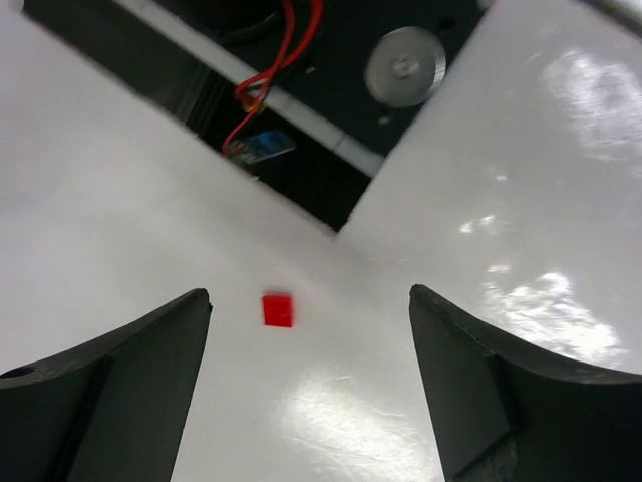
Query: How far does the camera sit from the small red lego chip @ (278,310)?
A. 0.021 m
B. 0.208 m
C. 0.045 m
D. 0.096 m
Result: B
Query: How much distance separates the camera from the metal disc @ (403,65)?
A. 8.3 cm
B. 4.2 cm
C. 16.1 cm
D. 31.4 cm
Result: C
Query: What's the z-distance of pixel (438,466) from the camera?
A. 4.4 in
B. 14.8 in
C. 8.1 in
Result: C
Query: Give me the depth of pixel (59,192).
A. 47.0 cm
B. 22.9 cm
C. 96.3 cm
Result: B
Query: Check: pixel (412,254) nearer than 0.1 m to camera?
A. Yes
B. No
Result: B
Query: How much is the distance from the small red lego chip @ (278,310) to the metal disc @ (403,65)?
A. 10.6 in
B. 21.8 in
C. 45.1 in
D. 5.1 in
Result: D
